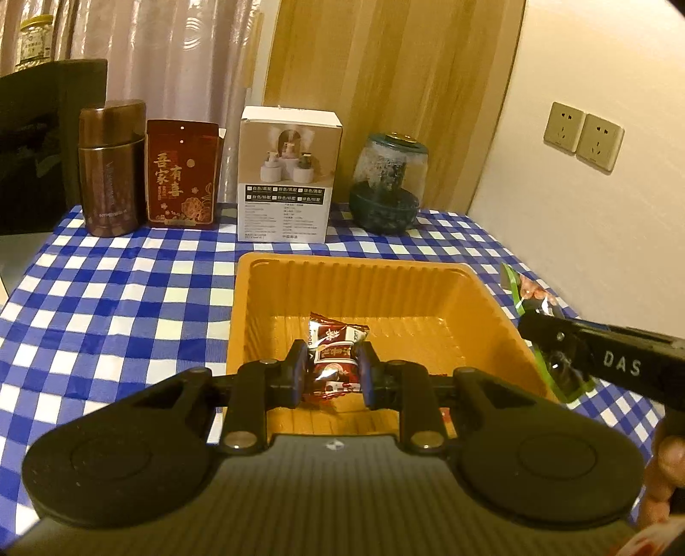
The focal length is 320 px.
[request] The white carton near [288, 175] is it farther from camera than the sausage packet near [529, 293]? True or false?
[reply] True
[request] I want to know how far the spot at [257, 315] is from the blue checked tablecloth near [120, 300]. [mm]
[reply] 171 mm
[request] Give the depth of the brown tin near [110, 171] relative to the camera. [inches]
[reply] 13.6 in
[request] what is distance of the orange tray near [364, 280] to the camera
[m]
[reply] 0.345 m
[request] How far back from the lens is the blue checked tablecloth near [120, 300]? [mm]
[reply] 302 mm
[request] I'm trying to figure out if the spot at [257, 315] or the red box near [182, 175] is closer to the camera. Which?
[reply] The spot at [257, 315]
